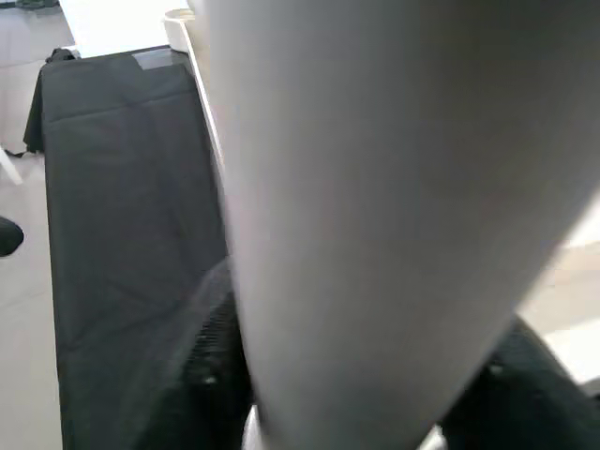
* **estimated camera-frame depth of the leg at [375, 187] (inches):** 2
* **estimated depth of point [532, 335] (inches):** 3
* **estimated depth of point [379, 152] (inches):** 2
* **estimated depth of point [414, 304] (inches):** 2
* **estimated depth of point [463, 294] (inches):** 2
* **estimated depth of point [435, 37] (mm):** 39
